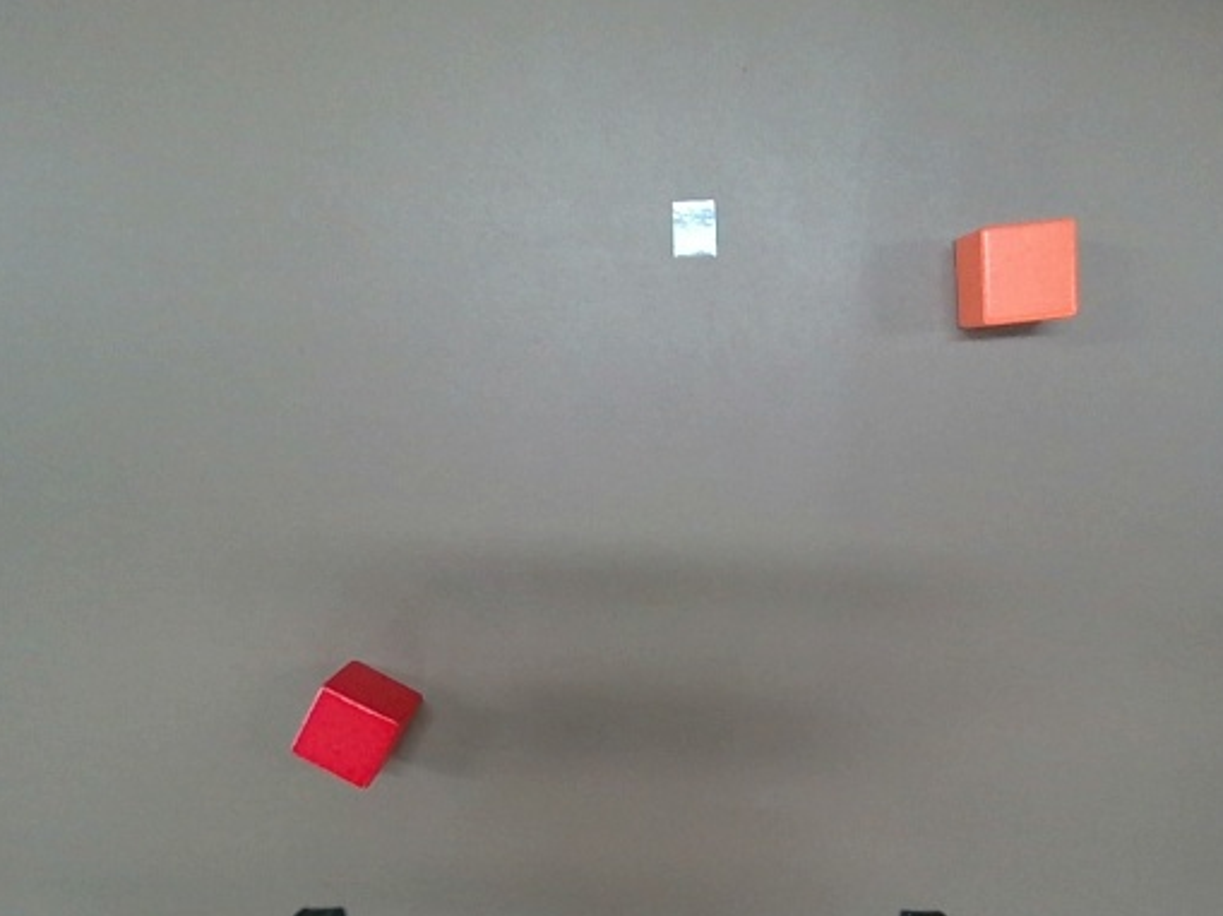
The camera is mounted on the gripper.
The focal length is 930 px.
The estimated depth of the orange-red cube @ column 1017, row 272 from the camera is 48 cm.
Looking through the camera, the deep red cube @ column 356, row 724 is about 54 cm away.
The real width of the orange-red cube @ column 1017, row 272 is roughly 6 cm.
